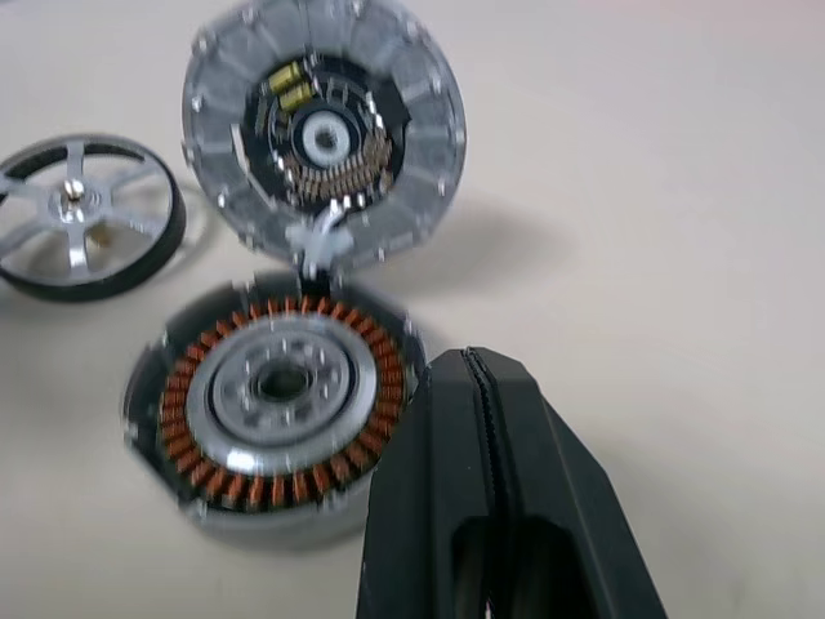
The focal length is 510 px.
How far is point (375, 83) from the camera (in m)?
0.158
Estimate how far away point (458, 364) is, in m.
0.085
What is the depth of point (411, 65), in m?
0.155
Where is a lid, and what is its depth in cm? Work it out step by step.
Pixel: (325, 138)
Endpoints: (184, 138), (464, 138)
Span in pixels = 464 - 184 = 280 px
Actual span ≈ 9.0 cm
Depth = focal length × actual span / span in pixels = 510 × 9.0 / 280 = 16.4 cm
